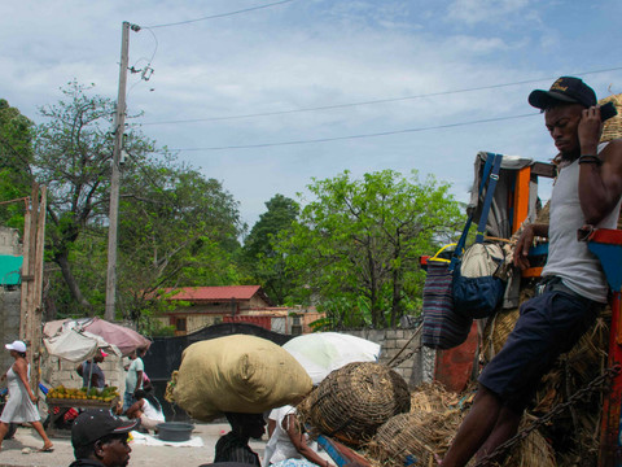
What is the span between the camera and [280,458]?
241 inches

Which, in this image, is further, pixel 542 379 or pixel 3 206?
pixel 3 206

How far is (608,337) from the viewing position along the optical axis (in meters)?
3.23

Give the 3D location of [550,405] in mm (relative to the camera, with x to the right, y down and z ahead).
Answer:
(1112, 799, 3415)

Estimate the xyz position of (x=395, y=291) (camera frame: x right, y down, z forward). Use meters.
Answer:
(2.47, 1.68, 21.59)

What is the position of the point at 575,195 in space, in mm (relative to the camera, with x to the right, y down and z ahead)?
(1146, -165, 3171)

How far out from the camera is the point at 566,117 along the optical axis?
322 centimetres

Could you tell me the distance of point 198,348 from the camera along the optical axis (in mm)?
4025

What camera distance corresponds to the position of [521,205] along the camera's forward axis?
5.21m

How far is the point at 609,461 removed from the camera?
9.65ft

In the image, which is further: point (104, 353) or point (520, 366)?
point (104, 353)

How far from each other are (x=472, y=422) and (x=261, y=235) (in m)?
57.1

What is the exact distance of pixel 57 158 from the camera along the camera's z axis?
22103 millimetres

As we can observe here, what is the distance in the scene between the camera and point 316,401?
5.49m

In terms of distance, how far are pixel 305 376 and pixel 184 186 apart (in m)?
20.9

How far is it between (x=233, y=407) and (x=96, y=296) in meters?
22.1

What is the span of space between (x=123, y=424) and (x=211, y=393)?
20.0 inches

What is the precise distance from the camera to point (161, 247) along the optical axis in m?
24.9

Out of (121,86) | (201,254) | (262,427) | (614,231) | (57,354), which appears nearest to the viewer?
(614,231)

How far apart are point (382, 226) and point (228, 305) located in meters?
26.3

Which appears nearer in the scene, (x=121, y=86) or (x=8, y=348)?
(x=8, y=348)

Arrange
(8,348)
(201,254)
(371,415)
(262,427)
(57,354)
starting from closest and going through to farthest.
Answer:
(262,427)
(371,415)
(8,348)
(57,354)
(201,254)

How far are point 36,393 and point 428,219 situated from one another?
11876 millimetres
